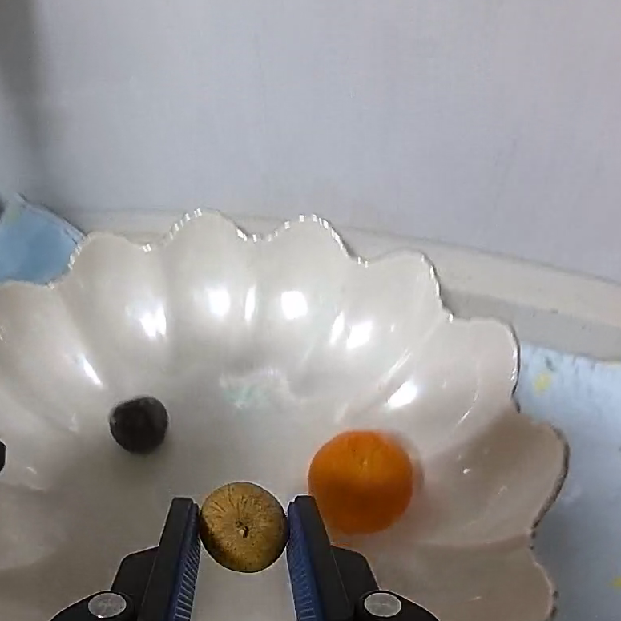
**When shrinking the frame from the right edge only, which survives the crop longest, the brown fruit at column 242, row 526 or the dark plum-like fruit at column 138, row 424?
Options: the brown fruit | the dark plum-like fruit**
the dark plum-like fruit

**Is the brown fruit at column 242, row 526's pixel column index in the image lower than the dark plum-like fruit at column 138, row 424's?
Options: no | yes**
no

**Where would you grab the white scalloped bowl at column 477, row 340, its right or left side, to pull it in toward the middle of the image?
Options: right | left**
left

